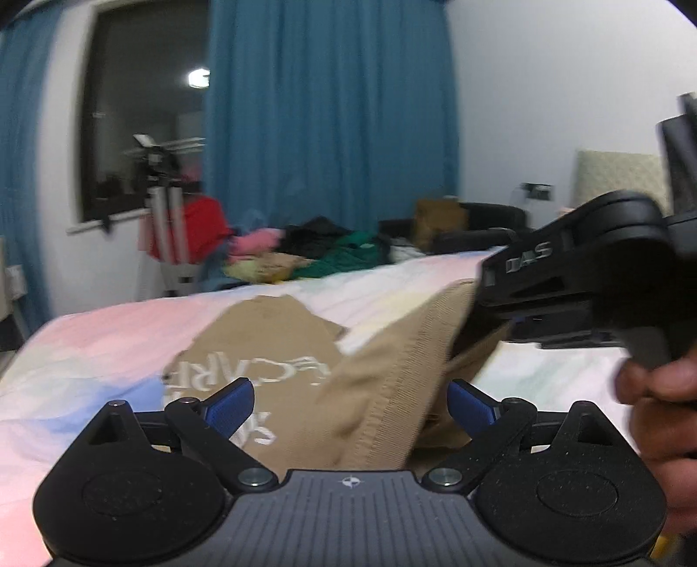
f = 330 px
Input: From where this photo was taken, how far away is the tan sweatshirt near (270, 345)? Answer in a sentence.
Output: The distance from the camera to the tan sweatshirt near (270, 345) is 0.40 m.
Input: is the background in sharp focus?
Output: No, the background is soft and a bit blurry, while the black gripper parts up front are sharper.
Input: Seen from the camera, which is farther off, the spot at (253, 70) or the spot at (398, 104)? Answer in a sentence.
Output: Of the spot at (253, 70) and the spot at (398, 104), the camera is farther from the spot at (398, 104).
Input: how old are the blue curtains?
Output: Can't tell the age of the curtains from a photo.
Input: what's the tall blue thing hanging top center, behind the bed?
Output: It's a blue curtain.
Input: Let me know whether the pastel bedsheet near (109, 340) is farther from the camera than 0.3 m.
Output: Yes.
